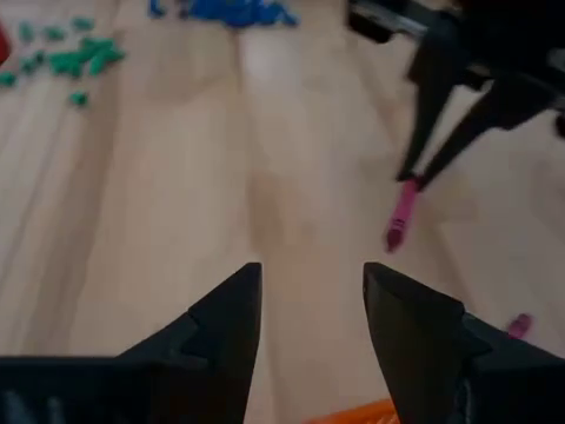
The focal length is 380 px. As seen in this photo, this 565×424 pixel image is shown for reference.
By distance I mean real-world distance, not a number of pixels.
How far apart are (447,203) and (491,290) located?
79 mm

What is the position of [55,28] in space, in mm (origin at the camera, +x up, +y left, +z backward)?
(212, 262, -440)

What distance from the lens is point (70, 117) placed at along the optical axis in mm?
347

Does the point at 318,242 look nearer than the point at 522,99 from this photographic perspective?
No

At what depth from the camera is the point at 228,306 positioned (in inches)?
2.97

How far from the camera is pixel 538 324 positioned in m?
0.24

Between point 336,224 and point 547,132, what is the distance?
262 millimetres

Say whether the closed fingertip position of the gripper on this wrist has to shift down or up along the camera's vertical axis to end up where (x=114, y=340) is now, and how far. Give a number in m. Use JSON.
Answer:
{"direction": "down", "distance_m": 0.055}

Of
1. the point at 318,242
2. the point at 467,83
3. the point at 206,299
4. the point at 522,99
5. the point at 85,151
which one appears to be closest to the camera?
the point at 206,299

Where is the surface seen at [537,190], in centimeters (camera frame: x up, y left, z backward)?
(1.9, -22.0, -32.5)

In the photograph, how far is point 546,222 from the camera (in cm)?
30.3

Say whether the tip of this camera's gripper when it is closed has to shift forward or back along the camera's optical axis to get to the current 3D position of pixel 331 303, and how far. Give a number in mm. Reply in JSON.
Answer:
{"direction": "forward", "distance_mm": 136}

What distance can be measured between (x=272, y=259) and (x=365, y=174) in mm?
117

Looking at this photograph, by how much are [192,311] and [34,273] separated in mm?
224

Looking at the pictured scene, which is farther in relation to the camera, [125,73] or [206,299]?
[125,73]

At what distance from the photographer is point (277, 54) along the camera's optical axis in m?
0.44

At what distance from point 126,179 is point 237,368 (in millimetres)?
265

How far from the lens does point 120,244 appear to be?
26.4cm

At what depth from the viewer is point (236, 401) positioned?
0.238ft

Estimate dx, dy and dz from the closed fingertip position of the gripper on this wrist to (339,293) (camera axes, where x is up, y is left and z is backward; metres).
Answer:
(-0.034, -0.027, -0.141)

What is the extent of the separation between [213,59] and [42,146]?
199 millimetres

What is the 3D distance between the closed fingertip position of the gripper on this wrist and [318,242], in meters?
0.17

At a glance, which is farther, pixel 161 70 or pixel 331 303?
pixel 161 70

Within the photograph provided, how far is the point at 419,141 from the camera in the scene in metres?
0.23

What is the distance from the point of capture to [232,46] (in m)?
0.44

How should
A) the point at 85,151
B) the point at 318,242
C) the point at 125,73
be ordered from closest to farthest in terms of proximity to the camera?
the point at 318,242 < the point at 85,151 < the point at 125,73

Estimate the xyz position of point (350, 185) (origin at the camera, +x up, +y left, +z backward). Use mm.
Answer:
(22, -56, -314)
